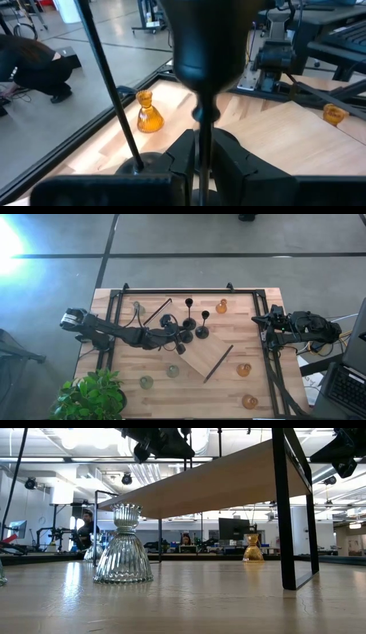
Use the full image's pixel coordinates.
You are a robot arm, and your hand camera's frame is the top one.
> Looking at this wrist-camera photo, should the end effector go up or down to be pointed right at the black candle holder located at (x=210, y=46)? Reply in plain English.
Up.
> Please report the distance between the lens and the black candle holder located at (x=210, y=46). Reply in plain English.
It's 6.6 centimeters away.
